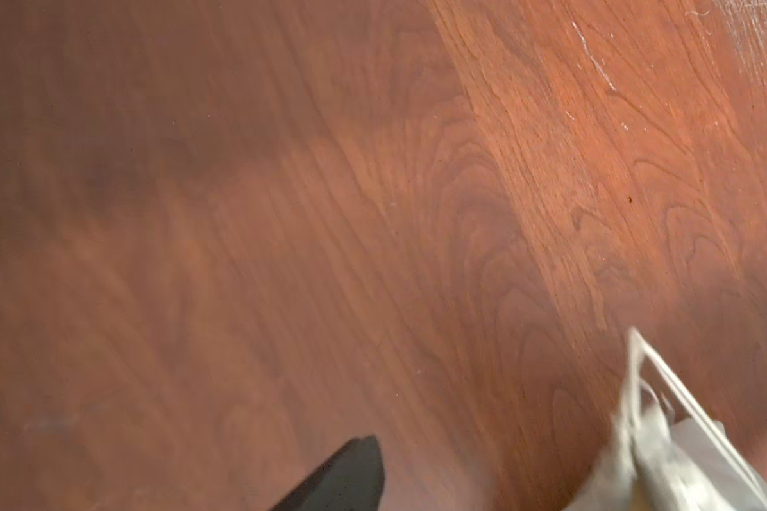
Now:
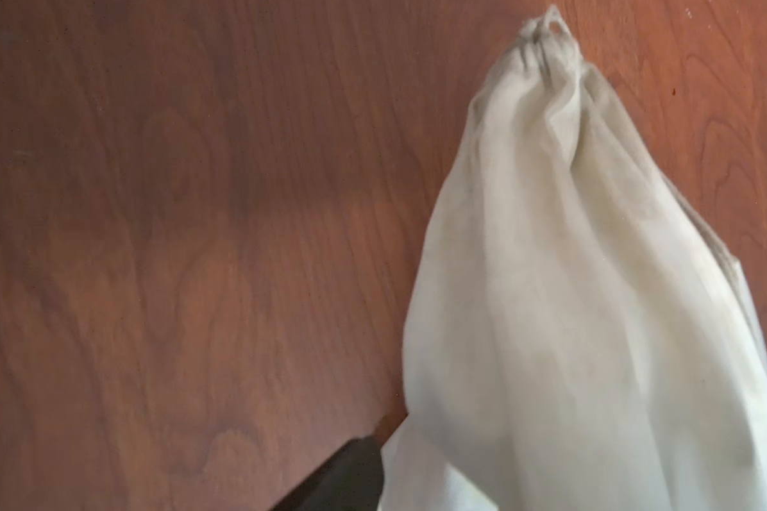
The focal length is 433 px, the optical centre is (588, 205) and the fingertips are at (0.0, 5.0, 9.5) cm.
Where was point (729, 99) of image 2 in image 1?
[678, 182]
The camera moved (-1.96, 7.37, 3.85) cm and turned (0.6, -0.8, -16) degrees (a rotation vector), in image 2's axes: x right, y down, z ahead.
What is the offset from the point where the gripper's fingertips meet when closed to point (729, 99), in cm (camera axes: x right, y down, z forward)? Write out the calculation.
Match in image 1: (678, 182)
Lens distortion: small
Corrected for the turn = (678, 182) rotated by (-0.6, 0.8, 16) degrees = (686, 213)
Parallax in y = 213 − 99 = 114 px
Pixels from centre = 213 − 205 = 8 px
Depth = (focal length × move down − pixels from centre × move ahead) / parallax = (433 × 7.37 − 8 × 3.85) / 114 = (3191.21 − 30.8) / 114 = 3160.41 / 114 = 27.7 cm
Right of the camera ≈ 9.0 cm
Down from the camera ≈ -6.4 cm
From the fingertips = (right, down, depth) − fingertips = (9.0, -6.4, 27.7) − (0.0, 5.0, 9.5) = (9.0, -11.4, 18.2) cm
Would the fingertips close on that exact spot? no
